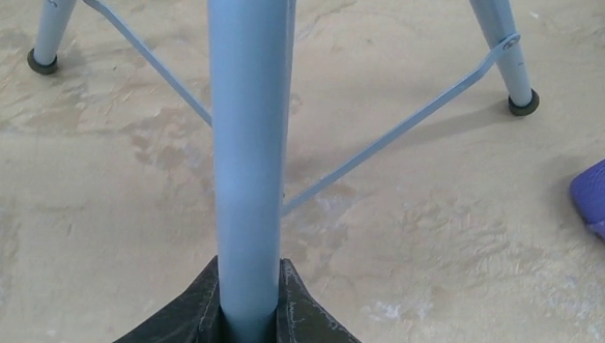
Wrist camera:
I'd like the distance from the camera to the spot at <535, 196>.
0.319 metres
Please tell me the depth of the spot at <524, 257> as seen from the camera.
0.299 metres
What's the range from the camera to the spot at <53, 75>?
0.336 metres
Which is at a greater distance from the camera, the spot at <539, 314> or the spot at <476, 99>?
the spot at <476, 99>
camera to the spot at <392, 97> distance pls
0.347 metres
